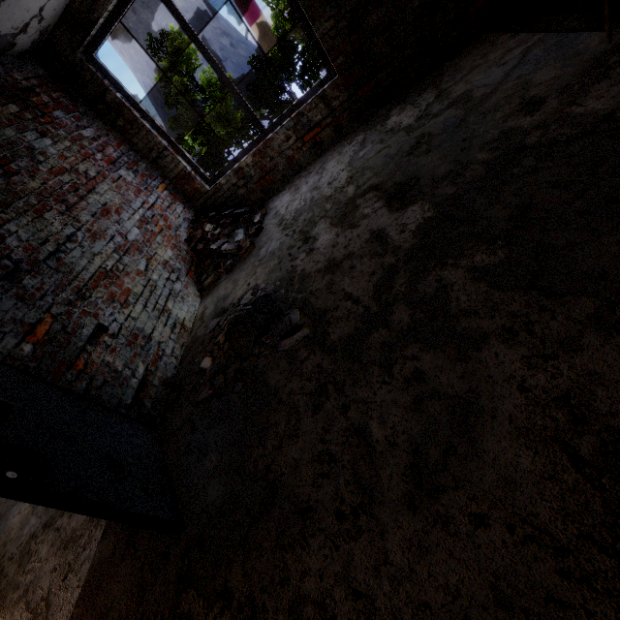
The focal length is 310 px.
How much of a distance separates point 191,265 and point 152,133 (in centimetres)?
209

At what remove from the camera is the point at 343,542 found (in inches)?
53.1

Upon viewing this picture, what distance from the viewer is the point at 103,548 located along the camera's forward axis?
2.33 meters

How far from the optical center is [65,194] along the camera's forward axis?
3.31 metres

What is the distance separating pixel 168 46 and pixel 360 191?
68.3ft

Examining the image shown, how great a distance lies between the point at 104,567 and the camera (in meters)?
2.20

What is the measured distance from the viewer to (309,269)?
9.75ft

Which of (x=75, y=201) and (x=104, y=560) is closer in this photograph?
(x=104, y=560)

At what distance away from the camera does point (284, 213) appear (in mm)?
4367

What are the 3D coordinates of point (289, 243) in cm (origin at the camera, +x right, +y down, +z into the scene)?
(-24, -78, 363)

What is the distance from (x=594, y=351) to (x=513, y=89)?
263 cm

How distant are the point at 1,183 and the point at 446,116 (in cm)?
427

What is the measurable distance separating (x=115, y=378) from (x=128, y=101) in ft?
13.3

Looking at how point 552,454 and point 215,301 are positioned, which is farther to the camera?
point 215,301

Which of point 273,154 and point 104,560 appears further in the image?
point 273,154

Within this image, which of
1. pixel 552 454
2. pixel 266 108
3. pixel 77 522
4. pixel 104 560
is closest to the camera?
pixel 552 454

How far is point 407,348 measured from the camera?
1.75m

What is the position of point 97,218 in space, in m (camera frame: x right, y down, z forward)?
(-2.41, -1.04, 3.51)

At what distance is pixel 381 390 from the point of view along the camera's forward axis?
1.69 meters

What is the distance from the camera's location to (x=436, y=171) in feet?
8.71

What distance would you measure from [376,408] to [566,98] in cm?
257

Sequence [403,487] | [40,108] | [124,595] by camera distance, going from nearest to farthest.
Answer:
[403,487], [124,595], [40,108]

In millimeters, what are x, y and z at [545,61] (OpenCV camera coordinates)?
(2020, -2128, 2654)
